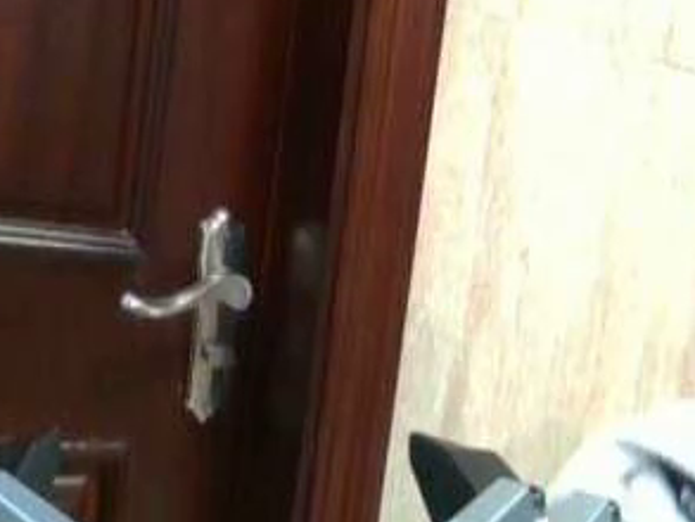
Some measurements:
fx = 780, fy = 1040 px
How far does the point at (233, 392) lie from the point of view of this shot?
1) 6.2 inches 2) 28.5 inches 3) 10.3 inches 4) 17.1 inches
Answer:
2
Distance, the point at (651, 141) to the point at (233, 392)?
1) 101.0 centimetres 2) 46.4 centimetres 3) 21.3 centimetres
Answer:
2
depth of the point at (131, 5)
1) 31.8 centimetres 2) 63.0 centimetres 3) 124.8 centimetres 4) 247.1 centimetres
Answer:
2
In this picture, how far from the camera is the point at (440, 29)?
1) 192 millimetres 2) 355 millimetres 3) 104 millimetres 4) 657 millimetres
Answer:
4
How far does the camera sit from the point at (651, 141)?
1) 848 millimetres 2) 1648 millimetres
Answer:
1
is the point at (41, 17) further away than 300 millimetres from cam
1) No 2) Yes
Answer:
2
